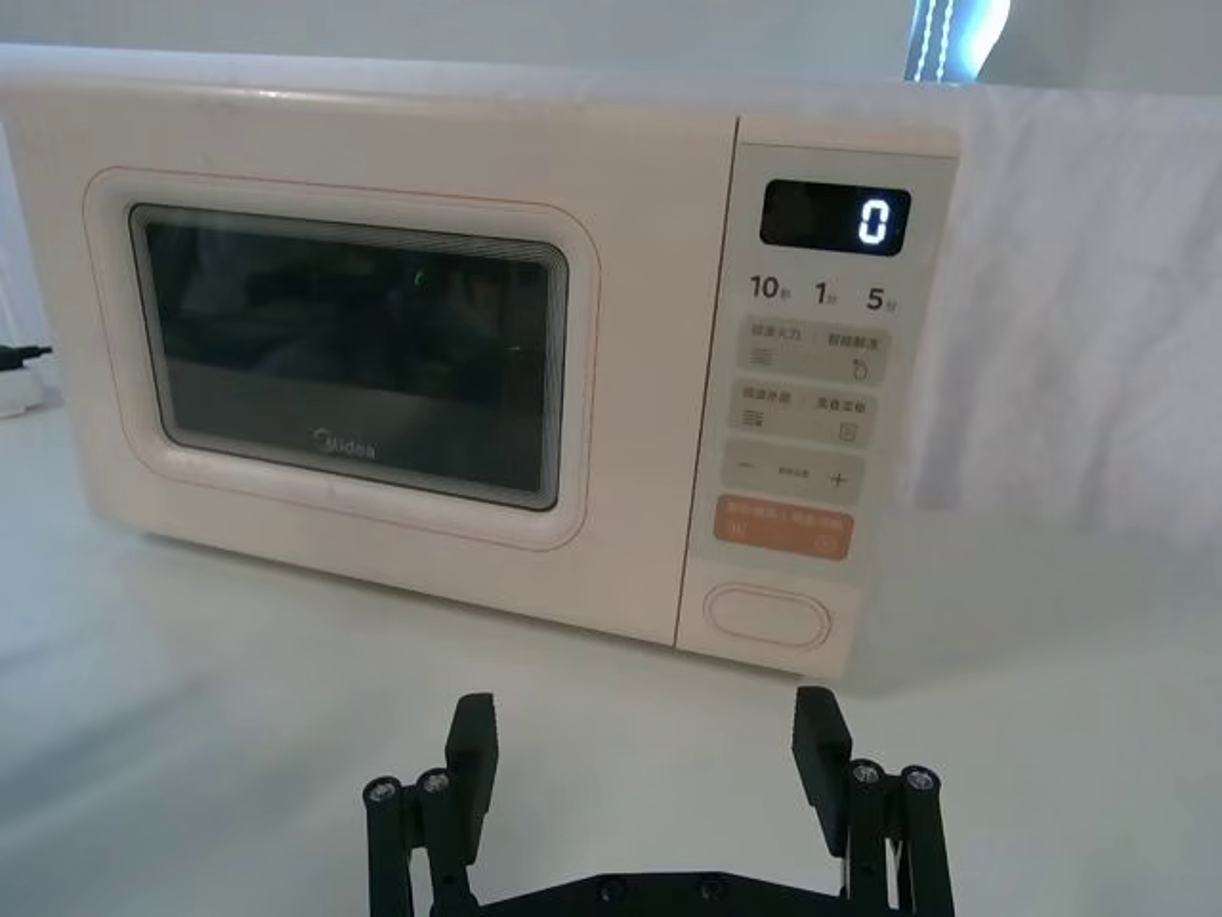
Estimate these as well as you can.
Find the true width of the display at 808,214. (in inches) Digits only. 0.9
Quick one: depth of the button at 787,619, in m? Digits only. 0.347
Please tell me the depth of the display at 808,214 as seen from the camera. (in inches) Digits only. 11.1
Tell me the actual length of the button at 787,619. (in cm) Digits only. 5.7
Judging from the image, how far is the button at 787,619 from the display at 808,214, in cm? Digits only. 17.8
